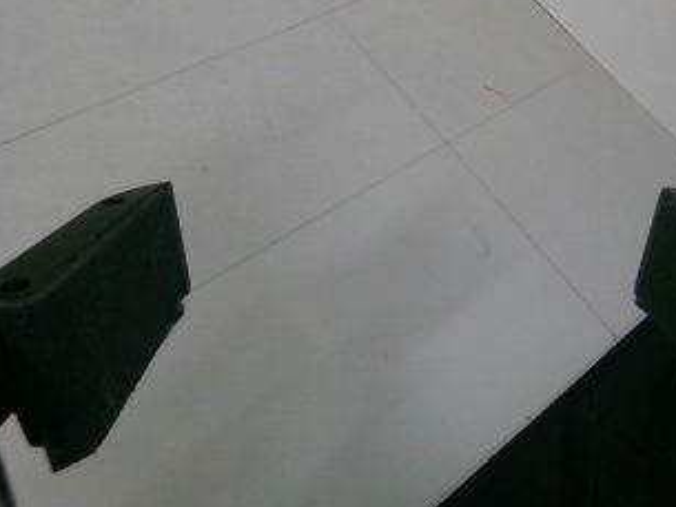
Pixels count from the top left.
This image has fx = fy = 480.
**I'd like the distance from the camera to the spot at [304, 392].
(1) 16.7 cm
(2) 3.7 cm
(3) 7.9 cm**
1

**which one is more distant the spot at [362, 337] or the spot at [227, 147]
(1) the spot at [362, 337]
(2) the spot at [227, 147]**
2

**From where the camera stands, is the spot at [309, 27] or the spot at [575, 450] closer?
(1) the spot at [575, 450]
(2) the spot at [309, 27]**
1

